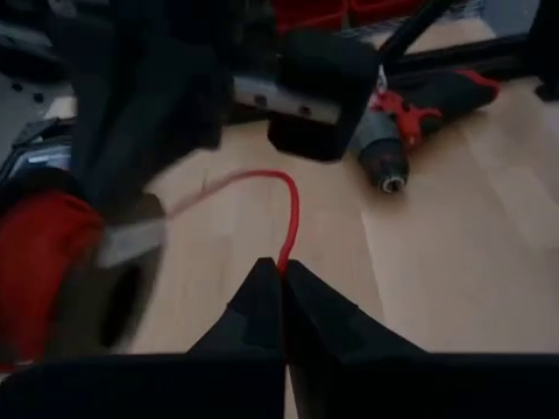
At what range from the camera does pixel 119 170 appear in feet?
0.419

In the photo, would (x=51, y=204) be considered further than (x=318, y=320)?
Yes

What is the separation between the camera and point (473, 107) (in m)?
0.439

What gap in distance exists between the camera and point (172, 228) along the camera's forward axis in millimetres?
412

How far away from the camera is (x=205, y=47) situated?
0.467 ft

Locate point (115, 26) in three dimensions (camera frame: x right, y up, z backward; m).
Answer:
(-0.062, 0.069, -0.137)

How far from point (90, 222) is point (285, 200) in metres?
0.308

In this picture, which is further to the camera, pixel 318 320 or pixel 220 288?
pixel 220 288

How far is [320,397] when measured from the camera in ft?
0.230

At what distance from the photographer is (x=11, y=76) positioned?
183 millimetres

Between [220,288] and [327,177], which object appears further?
[327,177]

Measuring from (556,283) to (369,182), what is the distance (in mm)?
180

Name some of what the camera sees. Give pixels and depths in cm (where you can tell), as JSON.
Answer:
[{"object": "drill", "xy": [411, 111], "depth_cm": 41.5}, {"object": "thin red cord", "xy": [295, 213]}, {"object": "red-wound spool", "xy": [28, 285], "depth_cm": 8.9}]

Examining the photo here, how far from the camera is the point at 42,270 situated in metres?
0.092

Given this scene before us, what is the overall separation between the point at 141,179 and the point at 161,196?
32.6 cm

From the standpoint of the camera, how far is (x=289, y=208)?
0.404 meters

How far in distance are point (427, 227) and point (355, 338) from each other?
12.71 inches

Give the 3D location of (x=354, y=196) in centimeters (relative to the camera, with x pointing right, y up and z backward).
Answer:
(7.8, 1.4, -40.2)
